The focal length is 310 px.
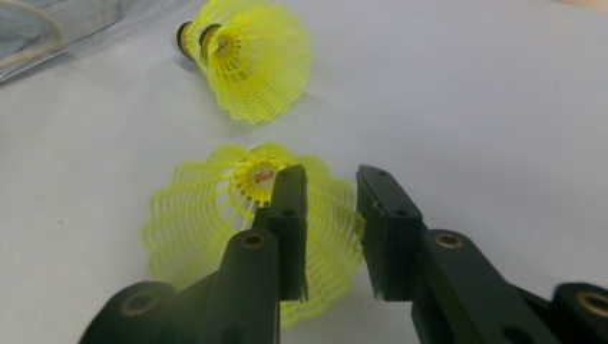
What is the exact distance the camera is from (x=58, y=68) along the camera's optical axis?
0.806ft

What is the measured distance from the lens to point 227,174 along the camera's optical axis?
0.15 m

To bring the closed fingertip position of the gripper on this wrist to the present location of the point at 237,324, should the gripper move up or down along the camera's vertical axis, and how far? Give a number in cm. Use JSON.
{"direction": "down", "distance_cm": 1.8}

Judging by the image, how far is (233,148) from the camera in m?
0.18

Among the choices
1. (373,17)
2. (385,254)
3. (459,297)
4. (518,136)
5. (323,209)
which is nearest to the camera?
(459,297)

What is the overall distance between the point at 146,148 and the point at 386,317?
0.16 m

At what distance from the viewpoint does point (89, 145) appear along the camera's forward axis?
191 mm

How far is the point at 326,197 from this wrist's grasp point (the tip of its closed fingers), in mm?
12

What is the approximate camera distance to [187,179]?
0.542 feet

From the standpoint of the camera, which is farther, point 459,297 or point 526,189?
point 526,189

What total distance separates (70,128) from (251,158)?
141 millimetres

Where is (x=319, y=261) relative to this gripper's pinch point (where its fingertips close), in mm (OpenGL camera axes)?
(-3, -26, -2)

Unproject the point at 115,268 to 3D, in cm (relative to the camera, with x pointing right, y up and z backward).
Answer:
(-8.6, -4.5, -14.2)

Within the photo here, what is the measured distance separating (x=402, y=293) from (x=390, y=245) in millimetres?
14

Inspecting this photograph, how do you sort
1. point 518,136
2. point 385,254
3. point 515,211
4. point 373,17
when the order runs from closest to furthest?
point 385,254
point 515,211
point 518,136
point 373,17

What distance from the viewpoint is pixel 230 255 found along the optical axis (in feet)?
0.21

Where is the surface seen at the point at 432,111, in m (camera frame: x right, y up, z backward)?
(0.077, 0.036, -0.186)

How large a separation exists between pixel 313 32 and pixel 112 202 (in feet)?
0.62

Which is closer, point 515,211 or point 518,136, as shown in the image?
point 515,211

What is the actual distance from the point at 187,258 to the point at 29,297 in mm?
76

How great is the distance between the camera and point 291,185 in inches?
3.56

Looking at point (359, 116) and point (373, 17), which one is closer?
point (359, 116)

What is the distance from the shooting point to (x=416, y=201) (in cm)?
15.1

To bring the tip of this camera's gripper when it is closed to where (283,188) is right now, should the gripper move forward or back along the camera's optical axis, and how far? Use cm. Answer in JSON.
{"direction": "back", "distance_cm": 2.3}

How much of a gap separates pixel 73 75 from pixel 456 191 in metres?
0.28

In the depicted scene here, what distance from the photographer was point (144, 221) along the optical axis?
6.11 inches

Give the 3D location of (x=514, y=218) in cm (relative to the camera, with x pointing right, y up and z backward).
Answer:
(9.6, -2.2, -14.2)
